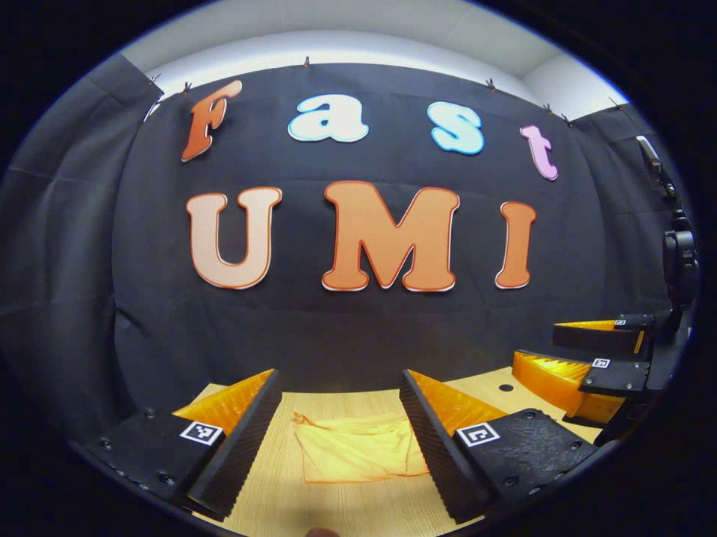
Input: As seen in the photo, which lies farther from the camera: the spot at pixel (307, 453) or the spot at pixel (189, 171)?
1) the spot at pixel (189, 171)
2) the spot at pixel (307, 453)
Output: 1) the spot at pixel (189, 171)
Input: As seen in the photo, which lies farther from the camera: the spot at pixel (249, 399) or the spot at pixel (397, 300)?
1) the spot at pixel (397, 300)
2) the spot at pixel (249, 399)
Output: 1) the spot at pixel (397, 300)
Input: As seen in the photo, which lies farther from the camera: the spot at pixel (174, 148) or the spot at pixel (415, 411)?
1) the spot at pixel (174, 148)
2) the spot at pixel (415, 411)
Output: 1) the spot at pixel (174, 148)
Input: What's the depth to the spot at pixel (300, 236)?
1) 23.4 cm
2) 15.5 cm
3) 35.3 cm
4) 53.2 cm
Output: 4) 53.2 cm
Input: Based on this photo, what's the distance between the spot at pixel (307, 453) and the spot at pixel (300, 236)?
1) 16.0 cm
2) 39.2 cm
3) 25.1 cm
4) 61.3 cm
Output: 4) 61.3 cm
